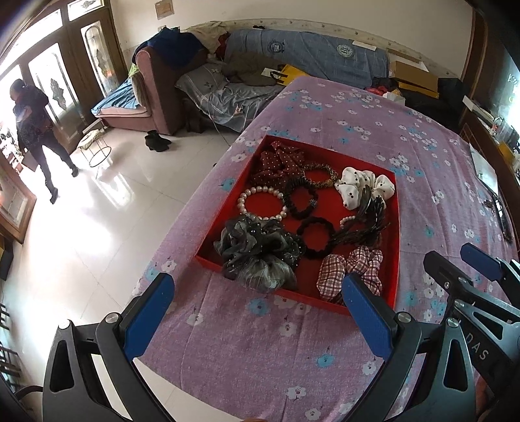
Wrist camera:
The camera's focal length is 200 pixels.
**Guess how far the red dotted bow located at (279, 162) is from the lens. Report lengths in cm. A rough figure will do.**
29 centimeters

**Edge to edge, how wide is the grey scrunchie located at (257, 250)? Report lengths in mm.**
94 millimeters

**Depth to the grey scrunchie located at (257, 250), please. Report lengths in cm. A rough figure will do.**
19 centimeters

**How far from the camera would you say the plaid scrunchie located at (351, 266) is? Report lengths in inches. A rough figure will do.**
8 inches

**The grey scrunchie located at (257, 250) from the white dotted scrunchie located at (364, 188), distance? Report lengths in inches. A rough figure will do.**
7 inches

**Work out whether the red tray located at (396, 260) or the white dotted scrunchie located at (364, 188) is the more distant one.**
the white dotted scrunchie

